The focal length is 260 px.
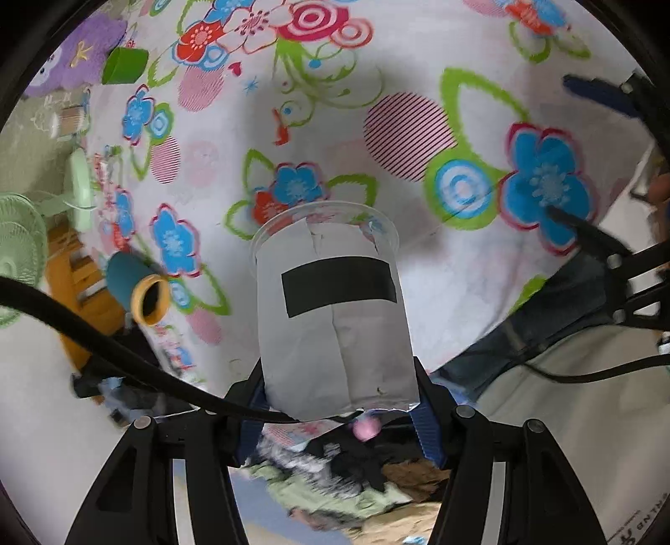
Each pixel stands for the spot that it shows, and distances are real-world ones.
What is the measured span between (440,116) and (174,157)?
0.234m

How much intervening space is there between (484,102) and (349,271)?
14.3 cm

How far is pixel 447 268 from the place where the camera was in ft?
0.552

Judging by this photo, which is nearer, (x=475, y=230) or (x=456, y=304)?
(x=475, y=230)

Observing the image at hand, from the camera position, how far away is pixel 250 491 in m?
1.050

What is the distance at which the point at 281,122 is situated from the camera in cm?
15.3

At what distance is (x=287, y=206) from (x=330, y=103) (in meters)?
0.083

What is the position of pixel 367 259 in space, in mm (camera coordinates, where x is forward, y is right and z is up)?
(94, 11, 12)

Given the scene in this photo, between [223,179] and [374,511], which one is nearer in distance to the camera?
[223,179]

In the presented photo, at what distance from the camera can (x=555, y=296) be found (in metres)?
0.255

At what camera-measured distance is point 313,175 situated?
0.546 ft

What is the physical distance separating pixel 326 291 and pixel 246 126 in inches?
6.37

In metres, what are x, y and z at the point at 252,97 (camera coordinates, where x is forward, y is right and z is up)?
(0.147, -0.065, 0.149)

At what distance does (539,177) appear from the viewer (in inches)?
4.62

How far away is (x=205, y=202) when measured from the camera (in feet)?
0.664

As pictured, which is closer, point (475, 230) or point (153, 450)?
point (153, 450)

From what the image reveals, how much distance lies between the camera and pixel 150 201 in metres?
0.224

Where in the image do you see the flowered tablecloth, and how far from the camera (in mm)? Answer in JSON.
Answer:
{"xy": [419, 294], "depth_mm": 184}

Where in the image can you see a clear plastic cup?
[335,310]
